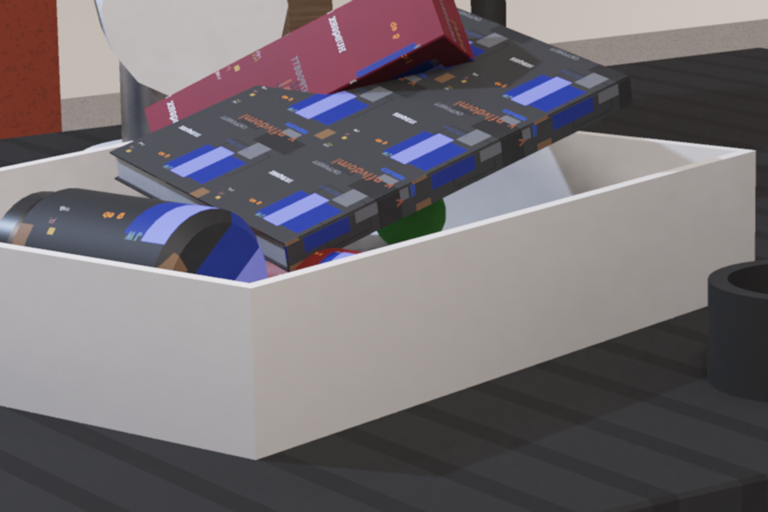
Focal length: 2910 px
the book at pixel (372, 142) distance to camera: 146 cm.
sensor-to-pixel (431, 226) distance: 154 cm.
pixel (404, 100) camera distance: 149 cm.
depth at pixel (50, 199): 138 cm.
pixel (208, 446) depth value: 125 cm.
